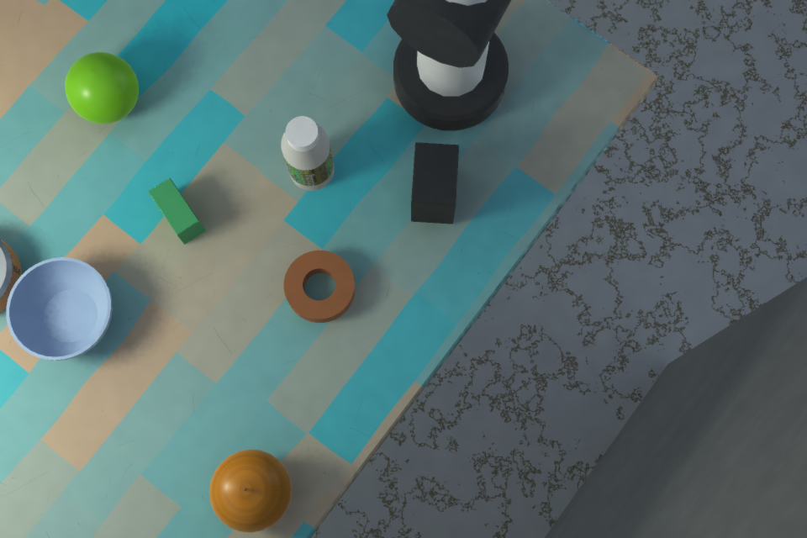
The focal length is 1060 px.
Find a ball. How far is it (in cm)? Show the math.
Pixel: (102, 87)
Edges: (75, 61), (128, 114)
Apparent span = √((128 − 75)² + (114 − 61)²) = 75 px
Physical span ≈ 6.9 cm
Distance from the camera = focal length × physical span / apparent span = 1060 × 6.9 / 75 = 97.5 cm
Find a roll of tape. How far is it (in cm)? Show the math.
Pixel: (310, 268)
Edges: (303, 254), (336, 318)
Apparent span = √((336 − 303)² + (318 − 254)²) = 72 px
Physical span ≈ 7.2 cm
Distance from the camera = focal length × physical span / apparent span = 1060 × 7.2 / 72 = 106.0 cm
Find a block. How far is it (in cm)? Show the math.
Pixel: (435, 182)
Edges: (432, 222), (437, 144)
Apparent span = √((437 − 432)² + (222 − 144)²) = 78 px
Physical span ≈ 7.9 cm
Distance from the camera = focal length × physical span / apparent span = 1060 × 7.9 / 78 = 107.4 cm
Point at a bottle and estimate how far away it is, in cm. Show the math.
Pixel: (308, 154)
Edges: (285, 160), (329, 145)
Apparent span = √((329 − 285)² + (160 − 145)²) = 46 px
Physical span ≈ 4.4 cm
Distance from the camera = focal length × physical span / apparent span = 1060 × 4.4 / 46 = 101.4 cm
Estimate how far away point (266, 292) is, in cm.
104.8
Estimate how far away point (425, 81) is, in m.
1.05
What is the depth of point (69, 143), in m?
1.09
